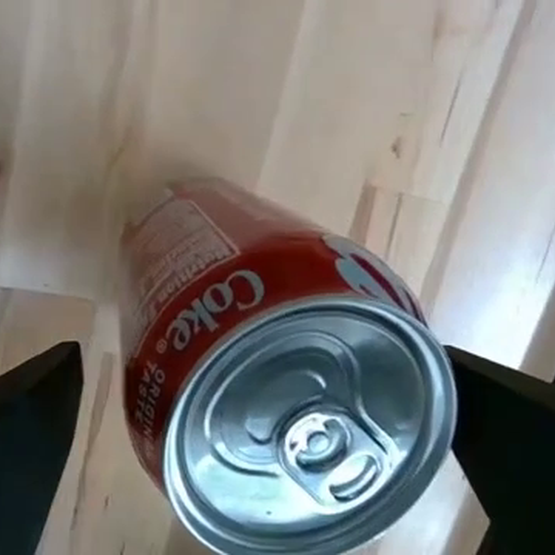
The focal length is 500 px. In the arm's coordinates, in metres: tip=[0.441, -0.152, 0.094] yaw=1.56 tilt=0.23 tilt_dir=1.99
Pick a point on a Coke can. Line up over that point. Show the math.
Coke can: at (281, 395)
Where the gripper would land: (269, 362)
Offset right in the image ≈ -0.005 m (as if seen from straight overhead; perspective puts the point's pixel right of the landing spot)
Offset up in the image ≈ 0.006 m (as if seen from straight overhead; perspective puts the point's pixel below the landing spot)
Image right, in the arm's axes = (cos(yaw), sin(yaw)) = (cos(1.56), sin(1.56)) = (0.011, 1.000)
Image up, in the arm's axes = (-sin(yaw), cos(yaw)) = (-1.000, 0.011)
Move = offset right · image right + offset up · image up = -0.005 · (0.011, 1.000) + 0.006 · (-1.000, 0.011) = (-0.006, -0.005) m
Goal = tip + move = (0.441, -0.152) + (-0.006, -0.005) = (0.435, -0.157) m
Distance to move = √((-0.006)² + (-0.005)²) = 0.008 m
Lined up already (within 0.02 m)? 0.008 < 0.02, so yes
